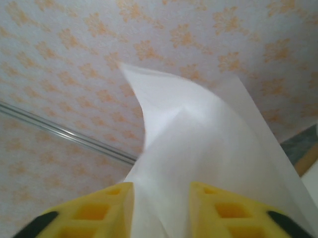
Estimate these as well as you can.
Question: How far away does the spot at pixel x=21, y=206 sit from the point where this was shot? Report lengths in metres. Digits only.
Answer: 0.613

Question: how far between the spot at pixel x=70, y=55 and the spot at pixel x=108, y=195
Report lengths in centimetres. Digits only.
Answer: 53.2

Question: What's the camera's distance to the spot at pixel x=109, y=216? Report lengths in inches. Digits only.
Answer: 2.4

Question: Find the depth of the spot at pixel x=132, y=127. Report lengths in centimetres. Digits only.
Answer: 69.1

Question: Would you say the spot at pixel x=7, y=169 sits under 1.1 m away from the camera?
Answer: yes

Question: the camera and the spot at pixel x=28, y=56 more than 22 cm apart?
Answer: yes

